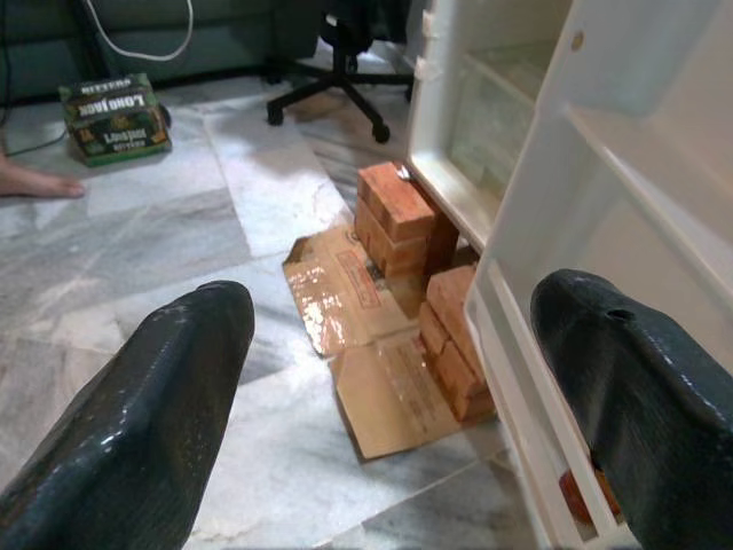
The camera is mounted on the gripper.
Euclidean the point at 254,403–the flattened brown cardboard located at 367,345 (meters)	0.24
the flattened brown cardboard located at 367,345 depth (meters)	0.95
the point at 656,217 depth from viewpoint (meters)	0.34
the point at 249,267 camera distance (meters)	1.08
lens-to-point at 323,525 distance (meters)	0.73
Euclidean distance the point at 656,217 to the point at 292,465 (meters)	0.67
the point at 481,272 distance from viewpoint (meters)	0.61
